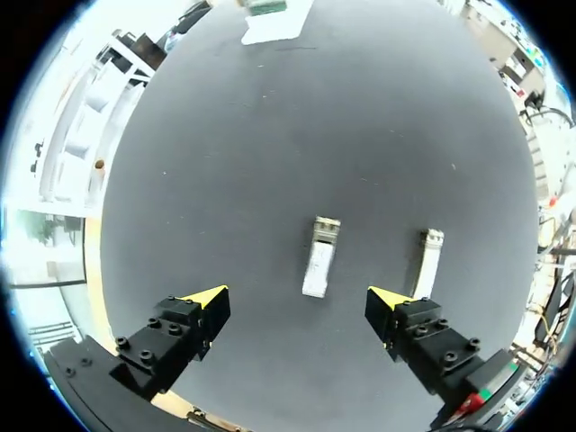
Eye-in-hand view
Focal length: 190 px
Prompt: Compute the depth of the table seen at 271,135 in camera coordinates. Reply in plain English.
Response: The depth is 15 cm.

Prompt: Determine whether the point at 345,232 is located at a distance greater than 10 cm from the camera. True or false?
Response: true

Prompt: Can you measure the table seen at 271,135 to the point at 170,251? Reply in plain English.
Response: Just about 15 cm.

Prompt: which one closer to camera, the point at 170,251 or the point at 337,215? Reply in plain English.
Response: That would be the point at 337,215.

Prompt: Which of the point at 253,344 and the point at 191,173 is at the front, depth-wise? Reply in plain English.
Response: The point at 253,344 is nearer the lens.

